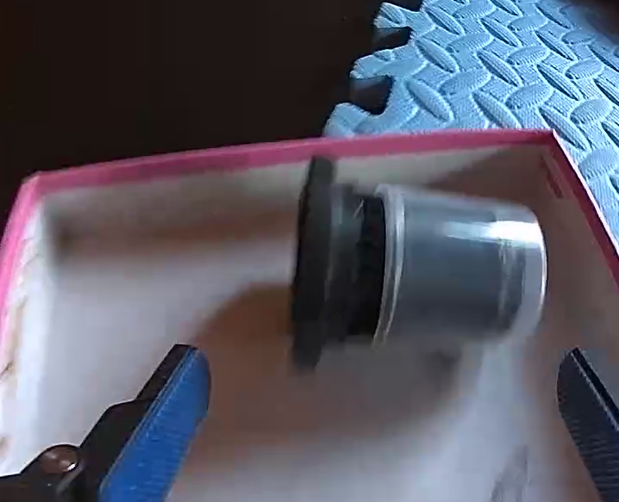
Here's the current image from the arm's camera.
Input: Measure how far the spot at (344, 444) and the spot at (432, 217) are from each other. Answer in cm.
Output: Looks like 6.8 centimetres.
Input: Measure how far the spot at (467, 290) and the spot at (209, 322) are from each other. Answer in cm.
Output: Looks like 8.3 centimetres.
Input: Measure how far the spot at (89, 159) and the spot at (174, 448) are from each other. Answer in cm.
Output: Looks like 17.7 centimetres.
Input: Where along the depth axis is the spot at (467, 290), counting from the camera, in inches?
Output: That's 5.0 inches.
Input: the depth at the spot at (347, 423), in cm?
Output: Roughly 14.7 centimetres from the viewpoint.
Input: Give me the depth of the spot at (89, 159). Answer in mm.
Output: The spot at (89, 159) sits about 236 millimetres away.
